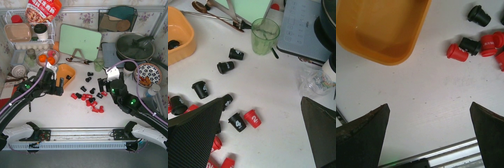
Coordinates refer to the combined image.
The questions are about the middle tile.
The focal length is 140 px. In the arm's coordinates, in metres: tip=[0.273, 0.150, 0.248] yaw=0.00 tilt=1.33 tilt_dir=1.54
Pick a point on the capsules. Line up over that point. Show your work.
Capsules: pixel (253, 118)
Going straight down, the gripper lands at: (249, 130)
Offset right in the picture ≈ 0.008 m
Offset up in the picture ≈ 0.024 m
Picture right, in the arm's axes = (cos(yaw), sin(yaw)) = (cos(0.00), sin(0.00)) = (1.000, 0.000)
Picture up, in the arm's axes = (-sin(yaw), cos(yaw)) = (0.000, 1.000)
Move = offset right * picture right + offset up * picture up = 0.008 * (1.000, 0.000) + 0.024 * (0.000, 1.000) = (0.008, 0.024) m
New position = tip + move = (0.273, 0.150) + (0.008, 0.024) = (0.281, 0.174) m
Length of the move = sqrt(0.008^2 + 0.024^2) = 0.025 m
Lined up already (within 0.02 m)? 0.025 >= 0.02, so no
